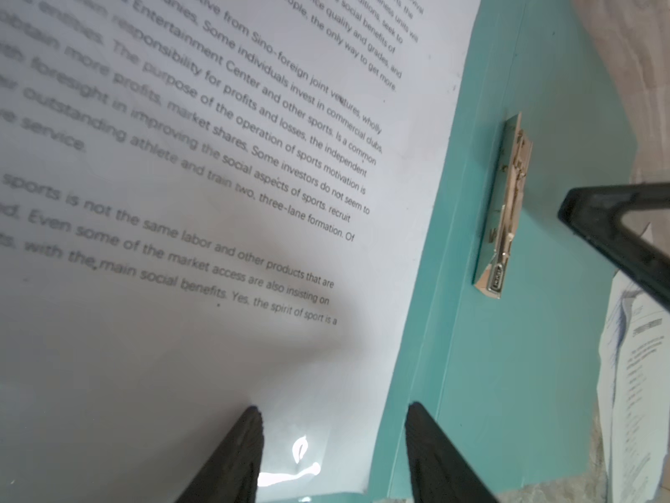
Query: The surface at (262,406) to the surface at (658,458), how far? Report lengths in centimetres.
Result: 68.0 centimetres
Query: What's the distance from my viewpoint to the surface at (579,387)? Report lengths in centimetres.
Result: 24.5 centimetres
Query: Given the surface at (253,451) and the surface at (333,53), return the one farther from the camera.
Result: the surface at (333,53)
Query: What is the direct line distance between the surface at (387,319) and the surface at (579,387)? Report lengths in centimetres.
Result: 24.1 centimetres
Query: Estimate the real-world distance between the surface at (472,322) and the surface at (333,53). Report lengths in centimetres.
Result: 14.2 centimetres
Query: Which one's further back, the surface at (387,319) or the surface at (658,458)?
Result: the surface at (658,458)
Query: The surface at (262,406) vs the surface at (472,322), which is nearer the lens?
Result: the surface at (262,406)
